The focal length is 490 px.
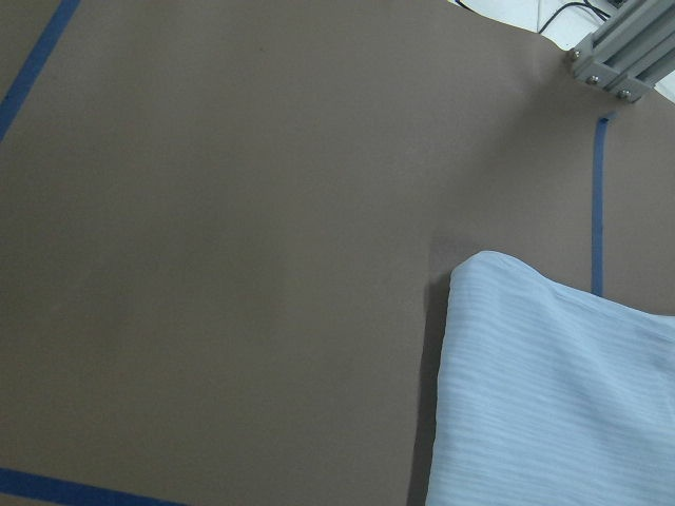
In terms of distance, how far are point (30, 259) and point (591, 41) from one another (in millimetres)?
432

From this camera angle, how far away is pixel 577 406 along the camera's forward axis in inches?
12.37

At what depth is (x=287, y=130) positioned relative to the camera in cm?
32.1

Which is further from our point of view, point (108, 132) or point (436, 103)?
point (436, 103)

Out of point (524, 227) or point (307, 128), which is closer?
point (307, 128)

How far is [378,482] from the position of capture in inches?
10.52

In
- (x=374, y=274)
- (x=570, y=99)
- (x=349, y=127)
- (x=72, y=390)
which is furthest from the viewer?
(x=570, y=99)

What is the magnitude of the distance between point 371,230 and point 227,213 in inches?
3.58

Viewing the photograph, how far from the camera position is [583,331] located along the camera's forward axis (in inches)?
13.01

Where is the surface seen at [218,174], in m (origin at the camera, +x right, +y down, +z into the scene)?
(-0.072, -0.049, 0.297)

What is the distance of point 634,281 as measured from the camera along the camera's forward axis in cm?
36.7

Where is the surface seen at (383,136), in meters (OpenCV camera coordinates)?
(0.032, -0.083, 0.341)

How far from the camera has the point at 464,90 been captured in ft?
1.24

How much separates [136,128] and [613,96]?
0.39m

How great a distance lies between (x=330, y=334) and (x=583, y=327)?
17.6 centimetres

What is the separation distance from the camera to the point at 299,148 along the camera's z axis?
319 millimetres

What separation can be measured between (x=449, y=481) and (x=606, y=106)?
33.6cm

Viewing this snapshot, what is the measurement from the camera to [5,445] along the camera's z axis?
0.22 metres

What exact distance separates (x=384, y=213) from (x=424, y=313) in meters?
0.07

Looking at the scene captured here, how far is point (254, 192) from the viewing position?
30.0 centimetres

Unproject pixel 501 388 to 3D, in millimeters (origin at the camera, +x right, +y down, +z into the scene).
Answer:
(98, 80, 295)

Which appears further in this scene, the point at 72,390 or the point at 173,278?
the point at 173,278

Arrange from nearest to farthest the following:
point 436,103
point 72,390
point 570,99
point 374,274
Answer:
1. point 72,390
2. point 374,274
3. point 436,103
4. point 570,99
